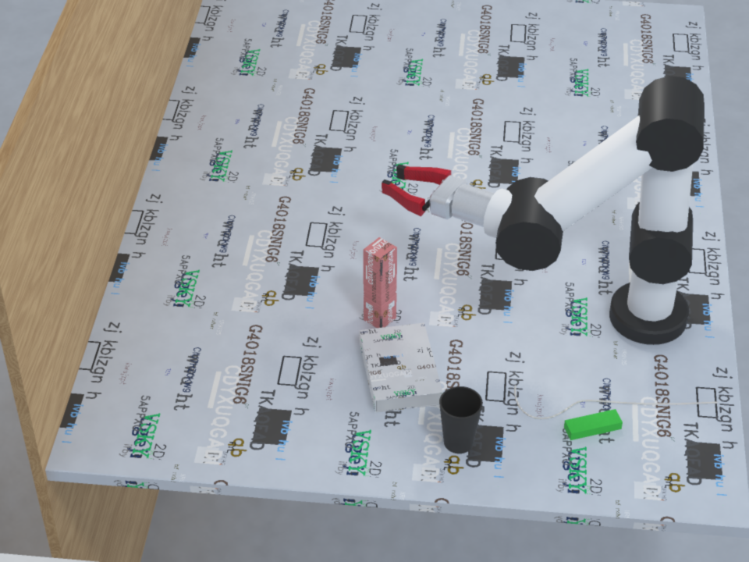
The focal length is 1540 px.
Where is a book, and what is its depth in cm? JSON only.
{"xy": [400, 368], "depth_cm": 273.1}
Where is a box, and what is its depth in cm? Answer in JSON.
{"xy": [380, 282], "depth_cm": 276.1}
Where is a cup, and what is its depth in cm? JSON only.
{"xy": [459, 417], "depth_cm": 255.0}
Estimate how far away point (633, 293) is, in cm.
279.8
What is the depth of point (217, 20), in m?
3.585
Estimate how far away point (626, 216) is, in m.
3.078
